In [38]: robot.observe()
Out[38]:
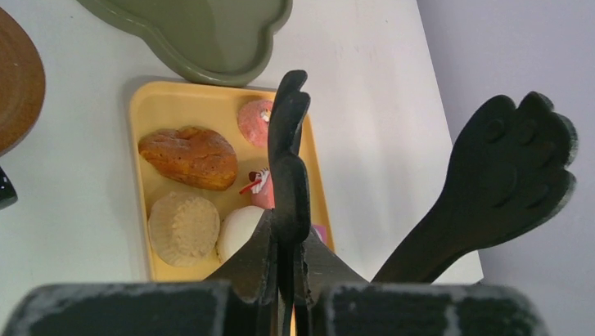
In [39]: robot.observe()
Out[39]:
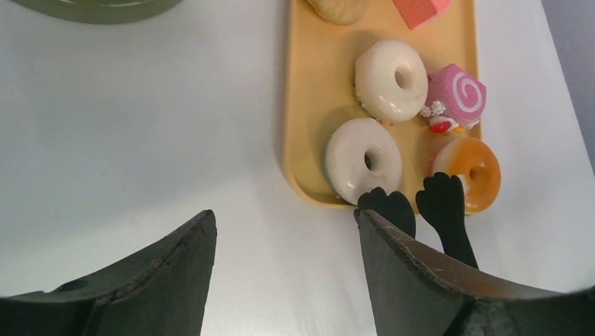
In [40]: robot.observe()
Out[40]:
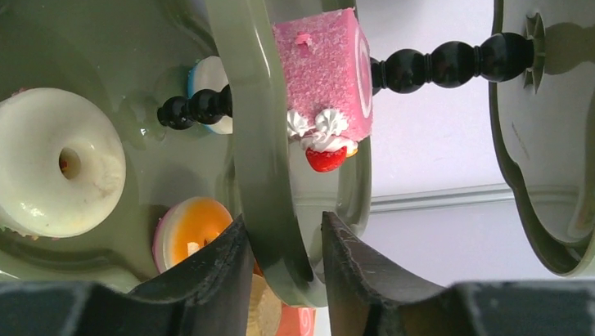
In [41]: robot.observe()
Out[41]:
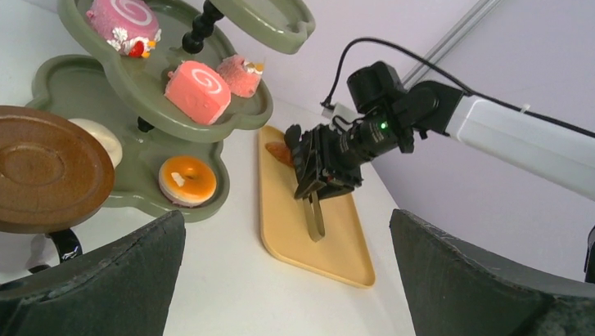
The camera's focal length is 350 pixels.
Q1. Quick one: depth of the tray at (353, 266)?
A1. 57.6 cm

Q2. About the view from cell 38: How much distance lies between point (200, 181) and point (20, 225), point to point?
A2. 14.4 cm

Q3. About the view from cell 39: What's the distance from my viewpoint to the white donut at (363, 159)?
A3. 27.0 cm

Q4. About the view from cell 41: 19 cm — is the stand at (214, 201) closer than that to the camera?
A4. No

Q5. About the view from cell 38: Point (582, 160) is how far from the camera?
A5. 61.2 cm

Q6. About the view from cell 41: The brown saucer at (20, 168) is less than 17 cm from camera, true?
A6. No

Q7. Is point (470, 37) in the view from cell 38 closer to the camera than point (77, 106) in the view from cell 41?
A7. No

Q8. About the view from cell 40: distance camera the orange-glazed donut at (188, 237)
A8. 22.8 cm

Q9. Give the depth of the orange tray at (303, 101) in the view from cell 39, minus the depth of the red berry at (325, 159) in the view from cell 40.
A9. 13.5 cm

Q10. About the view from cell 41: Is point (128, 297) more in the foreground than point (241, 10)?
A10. Yes

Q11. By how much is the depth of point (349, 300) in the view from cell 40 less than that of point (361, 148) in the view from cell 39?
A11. 19.9 cm

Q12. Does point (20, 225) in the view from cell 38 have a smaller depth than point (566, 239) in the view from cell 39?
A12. Yes

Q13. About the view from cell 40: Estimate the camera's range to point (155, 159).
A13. 24.3 cm

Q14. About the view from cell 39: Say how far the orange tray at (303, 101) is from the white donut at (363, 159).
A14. 6.5 cm

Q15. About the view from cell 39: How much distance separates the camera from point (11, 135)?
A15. 18.8 cm

